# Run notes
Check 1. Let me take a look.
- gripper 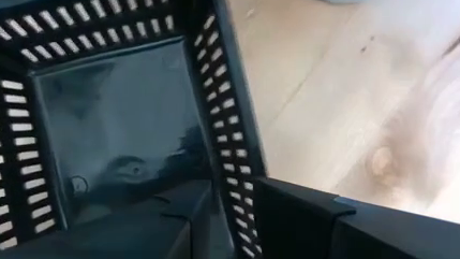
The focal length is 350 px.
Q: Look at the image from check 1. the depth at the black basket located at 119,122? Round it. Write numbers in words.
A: Eighteen centimetres.
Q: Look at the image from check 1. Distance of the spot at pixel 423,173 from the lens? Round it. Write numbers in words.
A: Twenty-one centimetres.
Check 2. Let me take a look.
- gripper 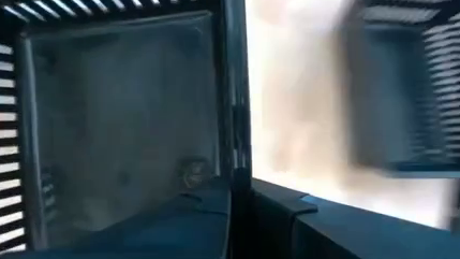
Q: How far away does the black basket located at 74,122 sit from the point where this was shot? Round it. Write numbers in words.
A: Nineteen centimetres.
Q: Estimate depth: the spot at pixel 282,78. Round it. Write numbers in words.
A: Thirty-three centimetres.
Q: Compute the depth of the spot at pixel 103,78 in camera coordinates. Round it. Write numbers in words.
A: Nineteen centimetres.
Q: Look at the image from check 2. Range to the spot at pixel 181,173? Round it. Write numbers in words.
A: Eighteen centimetres.
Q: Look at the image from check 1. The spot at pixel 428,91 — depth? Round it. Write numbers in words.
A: Twenty-one centimetres.
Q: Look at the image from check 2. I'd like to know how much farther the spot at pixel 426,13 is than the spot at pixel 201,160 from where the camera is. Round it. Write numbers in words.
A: Twenty centimetres.
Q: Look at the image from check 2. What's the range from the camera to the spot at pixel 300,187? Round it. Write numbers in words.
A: Thirty centimetres.
